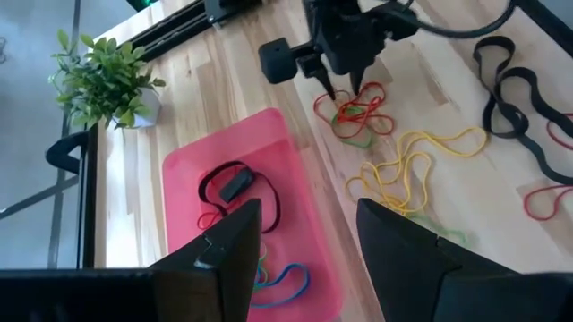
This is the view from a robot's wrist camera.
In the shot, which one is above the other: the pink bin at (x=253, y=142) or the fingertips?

The pink bin at (x=253, y=142) appears above the fingertips in the shot.

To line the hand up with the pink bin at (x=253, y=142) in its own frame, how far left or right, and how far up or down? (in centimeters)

To line the gripper up with the pink bin at (x=253, y=142) in its own frame, it should move 6.3 cm to the left and 6.3 cm down.

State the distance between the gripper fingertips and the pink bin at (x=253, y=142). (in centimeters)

From the end effector fingertips to the pink bin at (x=253, y=142) it is 33.5 cm.

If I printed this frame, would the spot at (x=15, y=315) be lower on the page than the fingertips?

Yes.

